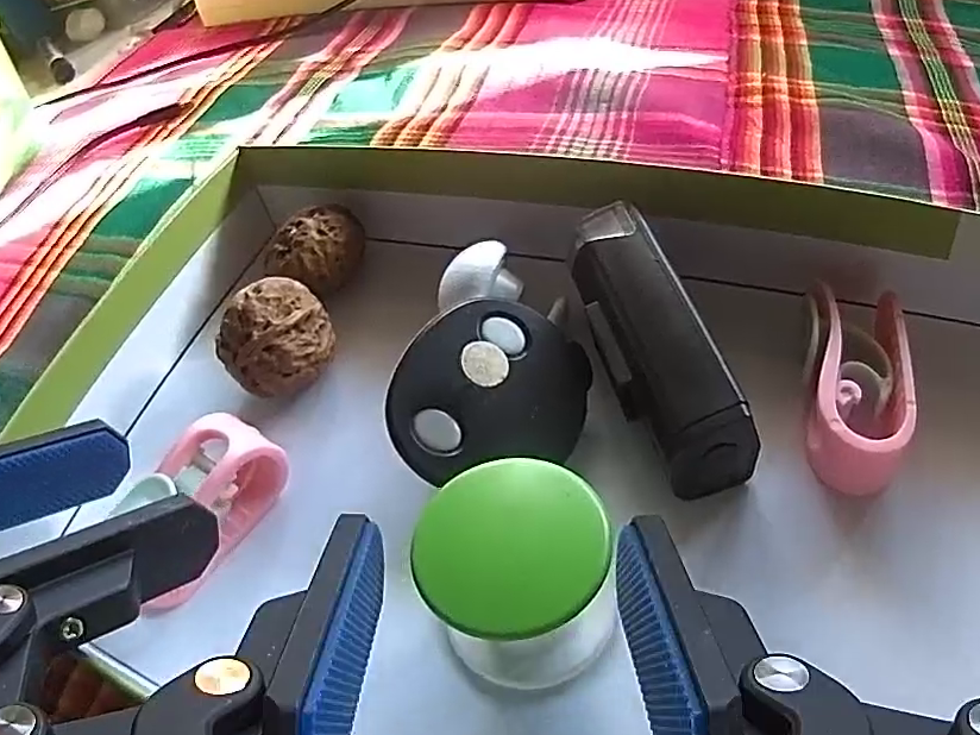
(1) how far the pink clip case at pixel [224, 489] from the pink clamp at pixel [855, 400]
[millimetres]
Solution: 134 mm
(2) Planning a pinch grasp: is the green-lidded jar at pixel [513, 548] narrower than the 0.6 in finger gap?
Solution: No
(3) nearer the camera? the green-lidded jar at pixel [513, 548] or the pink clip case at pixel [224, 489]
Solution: The green-lidded jar
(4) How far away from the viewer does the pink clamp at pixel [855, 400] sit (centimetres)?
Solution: 13.5 cm
